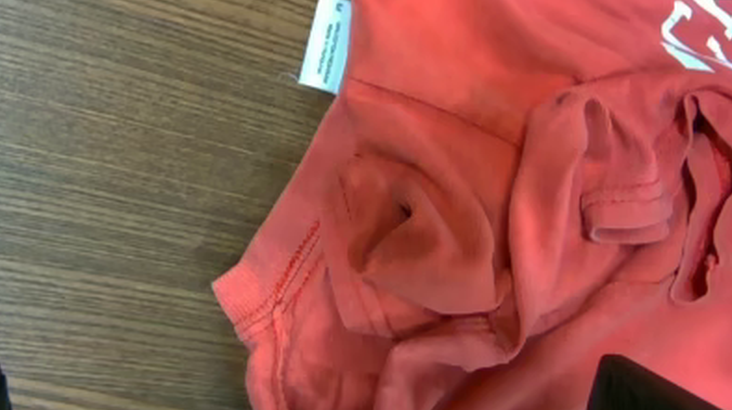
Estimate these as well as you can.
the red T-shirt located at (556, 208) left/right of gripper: right
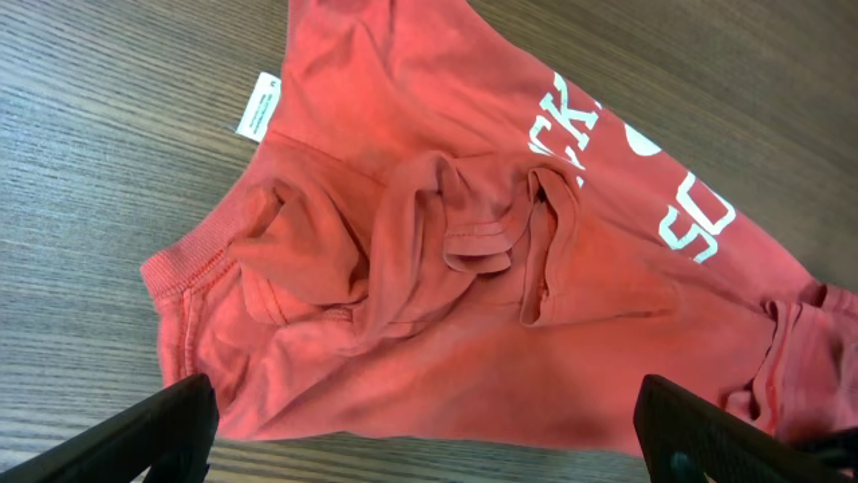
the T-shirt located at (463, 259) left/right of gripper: right
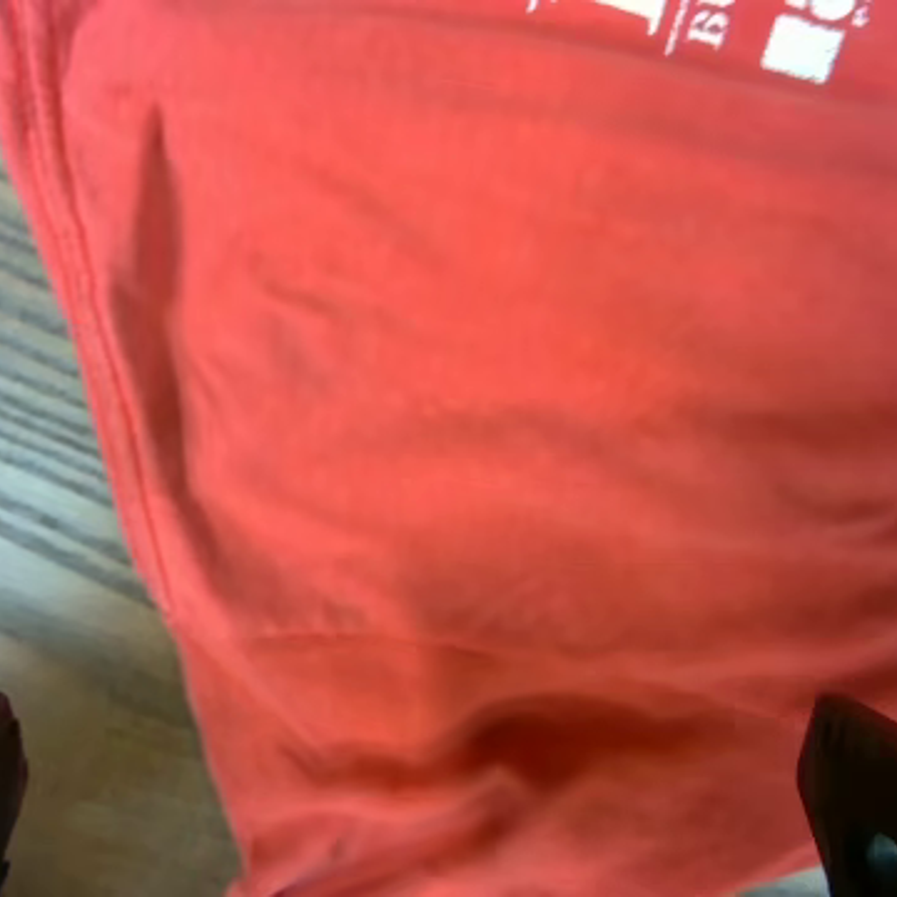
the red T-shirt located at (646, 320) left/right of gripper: right
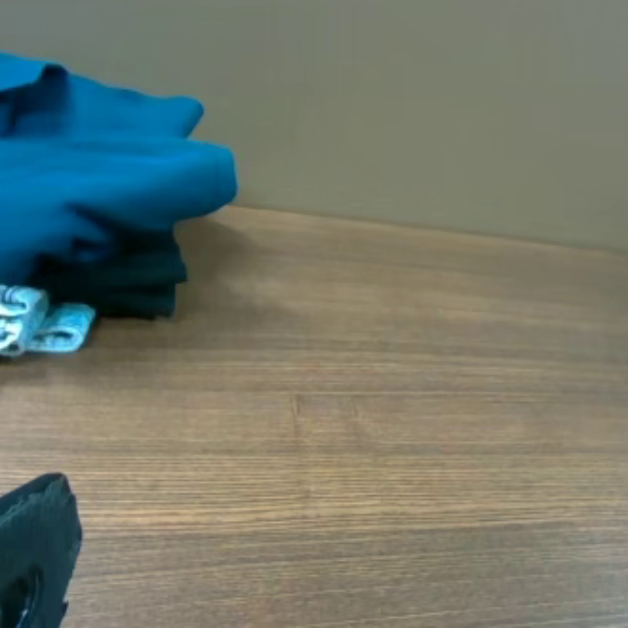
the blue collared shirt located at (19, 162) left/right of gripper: left
